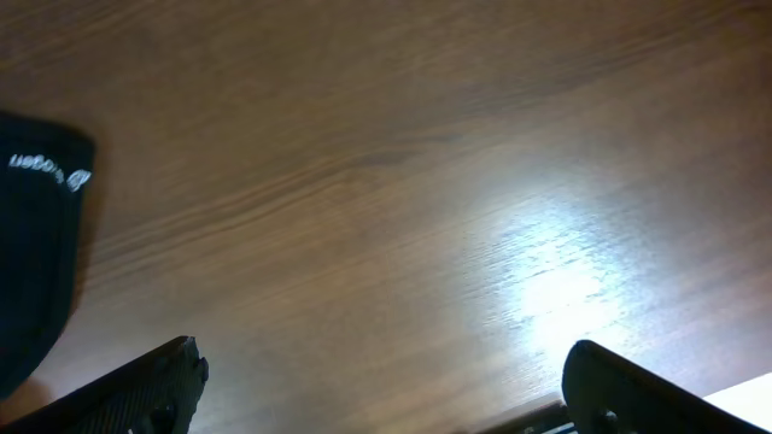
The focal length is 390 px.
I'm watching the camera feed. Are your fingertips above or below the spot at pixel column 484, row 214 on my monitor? below
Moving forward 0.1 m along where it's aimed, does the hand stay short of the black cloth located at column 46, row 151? yes
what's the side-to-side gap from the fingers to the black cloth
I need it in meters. left 0.269
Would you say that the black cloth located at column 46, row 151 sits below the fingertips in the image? no
